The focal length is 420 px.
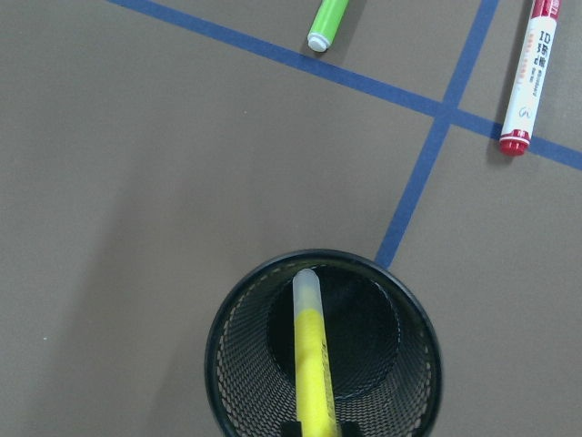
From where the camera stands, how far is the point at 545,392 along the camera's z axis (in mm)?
234

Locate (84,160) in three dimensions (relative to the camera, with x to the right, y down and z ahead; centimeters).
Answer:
(-14.2, -4.1, 28.9)

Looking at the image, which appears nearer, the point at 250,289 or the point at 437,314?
the point at 250,289

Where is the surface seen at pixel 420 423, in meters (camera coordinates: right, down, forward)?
(0.048, 0.075, 0.156)

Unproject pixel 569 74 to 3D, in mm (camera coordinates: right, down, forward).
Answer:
(166, -87, 249)

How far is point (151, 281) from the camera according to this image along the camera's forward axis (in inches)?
10.76

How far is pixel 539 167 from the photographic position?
9.70 inches

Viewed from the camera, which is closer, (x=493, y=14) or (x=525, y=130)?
(x=525, y=130)

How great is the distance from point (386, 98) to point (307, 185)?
7.3cm

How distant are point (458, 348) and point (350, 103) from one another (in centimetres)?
16.0

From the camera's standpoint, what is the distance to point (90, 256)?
0.281 metres

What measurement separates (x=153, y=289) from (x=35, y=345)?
91 millimetres

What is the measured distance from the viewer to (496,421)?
0.236 m

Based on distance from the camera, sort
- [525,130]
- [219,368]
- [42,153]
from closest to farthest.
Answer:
1. [219,368]
2. [525,130]
3. [42,153]

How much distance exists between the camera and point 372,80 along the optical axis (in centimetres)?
26.6

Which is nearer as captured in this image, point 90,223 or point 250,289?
point 250,289

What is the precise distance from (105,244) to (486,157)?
0.247 m

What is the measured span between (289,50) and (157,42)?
3.64 inches

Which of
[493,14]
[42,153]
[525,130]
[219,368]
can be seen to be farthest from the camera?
[42,153]

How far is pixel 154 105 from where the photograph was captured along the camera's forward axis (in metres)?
0.285

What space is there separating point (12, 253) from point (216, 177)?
0.154m

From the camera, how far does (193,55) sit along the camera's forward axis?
0.285 metres

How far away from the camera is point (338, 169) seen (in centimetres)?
26.3
